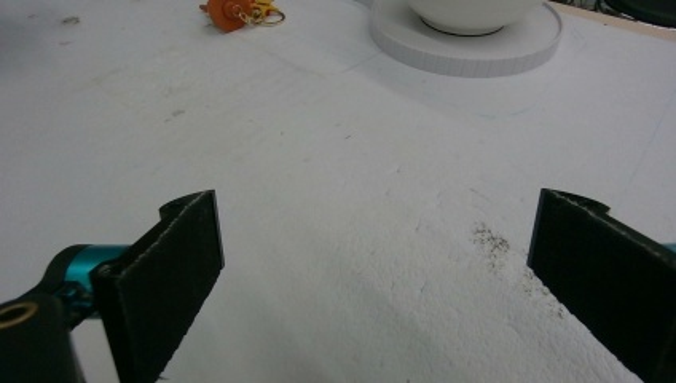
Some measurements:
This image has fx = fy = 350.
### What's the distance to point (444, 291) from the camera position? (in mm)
154 millimetres

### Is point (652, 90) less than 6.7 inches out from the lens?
no

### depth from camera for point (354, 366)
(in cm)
13.6 centimetres

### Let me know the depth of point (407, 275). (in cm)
16.0 centimetres

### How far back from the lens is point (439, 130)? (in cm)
22.8 centimetres

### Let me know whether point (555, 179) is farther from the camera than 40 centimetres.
no

